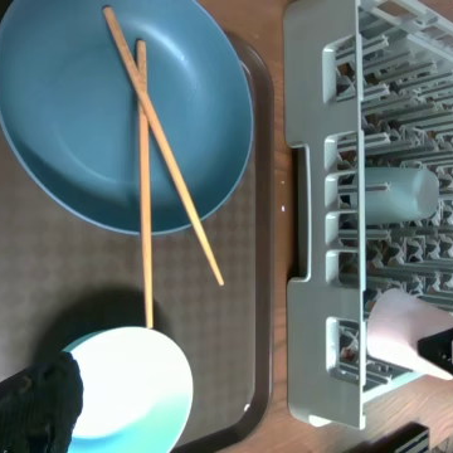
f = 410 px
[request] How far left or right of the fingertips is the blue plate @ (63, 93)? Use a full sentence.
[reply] Taken left-right from the claw, the blue plate @ (63, 93) is located 15.8 centimetres to the left.
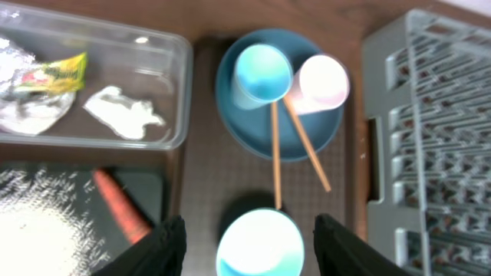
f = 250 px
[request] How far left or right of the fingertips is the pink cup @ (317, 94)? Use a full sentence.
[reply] Taken left-right from the claw, the pink cup @ (317, 94) is located 9.7 centimetres to the right.
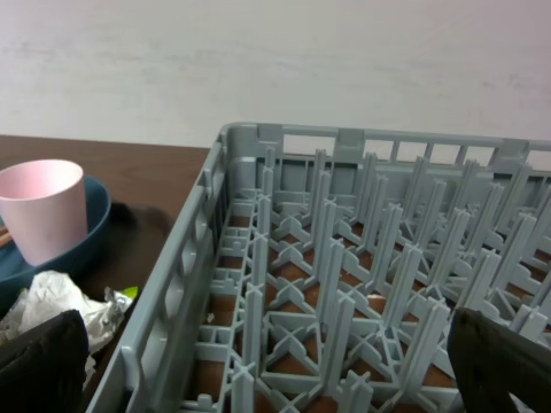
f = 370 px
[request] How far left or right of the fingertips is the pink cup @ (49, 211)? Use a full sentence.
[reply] Taken left-right from the claw, the pink cup @ (49, 211) is located 17.3 centimetres to the left.
